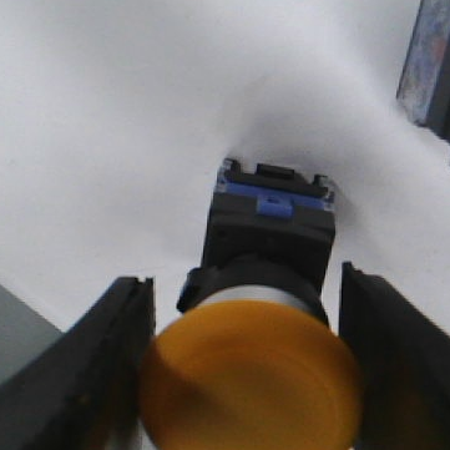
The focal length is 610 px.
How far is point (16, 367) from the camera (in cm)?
17.4
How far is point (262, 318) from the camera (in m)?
0.10
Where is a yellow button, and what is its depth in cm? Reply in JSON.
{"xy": [251, 392], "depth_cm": 10.1}
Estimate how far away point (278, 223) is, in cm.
13.9
